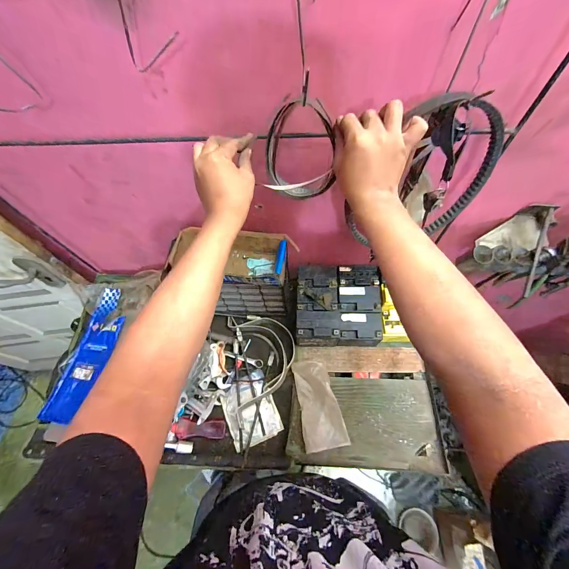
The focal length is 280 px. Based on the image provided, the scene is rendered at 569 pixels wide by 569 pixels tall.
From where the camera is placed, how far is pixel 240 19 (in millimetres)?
357

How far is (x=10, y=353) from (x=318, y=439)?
4.790 ft

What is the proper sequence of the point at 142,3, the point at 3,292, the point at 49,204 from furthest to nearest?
the point at 3,292 > the point at 49,204 > the point at 142,3

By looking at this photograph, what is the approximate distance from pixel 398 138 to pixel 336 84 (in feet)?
0.520

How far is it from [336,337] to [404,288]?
406 millimetres

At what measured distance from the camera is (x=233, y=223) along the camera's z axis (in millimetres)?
394

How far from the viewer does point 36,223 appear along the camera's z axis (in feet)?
2.381

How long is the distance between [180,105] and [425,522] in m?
1.574

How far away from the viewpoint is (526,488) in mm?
207

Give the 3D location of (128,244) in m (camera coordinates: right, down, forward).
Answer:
(-0.439, -0.113, 0.796)

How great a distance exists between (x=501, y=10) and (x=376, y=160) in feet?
0.761

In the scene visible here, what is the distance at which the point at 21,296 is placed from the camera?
97.7 cm

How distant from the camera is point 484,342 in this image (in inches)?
10.85

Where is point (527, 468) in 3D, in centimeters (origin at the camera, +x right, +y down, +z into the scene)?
(18.3, 13.9, 21.3)

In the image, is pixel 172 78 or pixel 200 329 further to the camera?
pixel 172 78

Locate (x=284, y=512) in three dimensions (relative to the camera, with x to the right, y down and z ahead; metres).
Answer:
(0.000, 0.276, 0.343)

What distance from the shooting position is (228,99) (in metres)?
0.475

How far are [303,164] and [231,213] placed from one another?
207mm

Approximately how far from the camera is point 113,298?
2.773 ft

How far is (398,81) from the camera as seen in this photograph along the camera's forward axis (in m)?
0.419

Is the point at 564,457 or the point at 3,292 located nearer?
the point at 564,457

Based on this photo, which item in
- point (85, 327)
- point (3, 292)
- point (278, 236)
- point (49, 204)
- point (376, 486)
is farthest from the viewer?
point (376, 486)

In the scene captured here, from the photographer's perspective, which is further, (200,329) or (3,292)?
(3,292)
